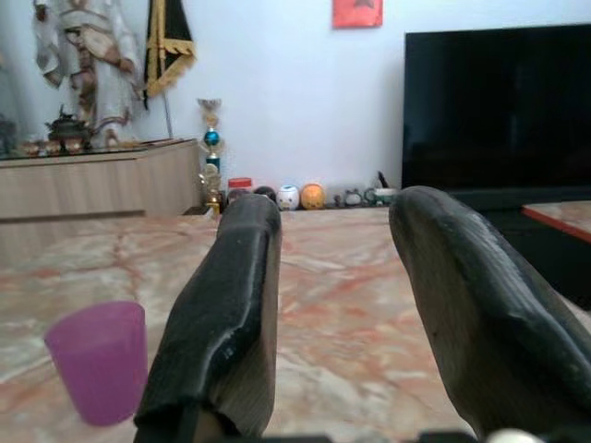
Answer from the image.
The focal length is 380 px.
Give me the range from the camera to the point at (x=29, y=326).
(A) 0.469 m
(B) 0.982 m
(C) 2.056 m
A
Give me the range from the camera to the point at (x=90, y=210).
(A) 2.163 m
(B) 1.531 m
(C) 1.085 m
C
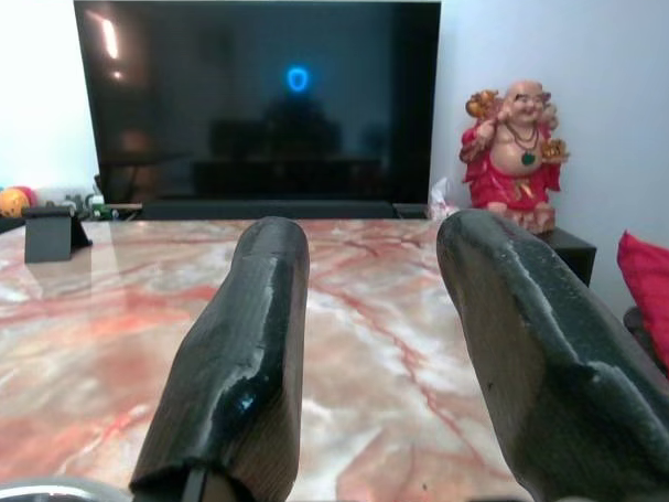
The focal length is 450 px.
Give me the range from the camera to the point at (x=237, y=258).
(A) 0.083 m
(B) 0.045 m
(C) 0.151 m
(D) 0.275 m
A
Give me the range from the camera to the point at (x=527, y=263).
(A) 0.110 m
(B) 0.071 m
(C) 0.046 m
(D) 0.170 m
B
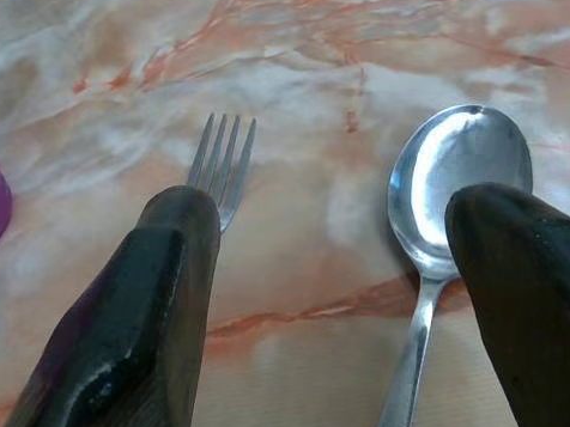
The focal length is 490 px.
Give me the range from the camera to the point at (x=507, y=358).
(A) 0.081 m
(B) 0.139 m
A
Give me the range from the camera to the point at (x=179, y=171).
(A) 0.373 m
(B) 0.191 m
B
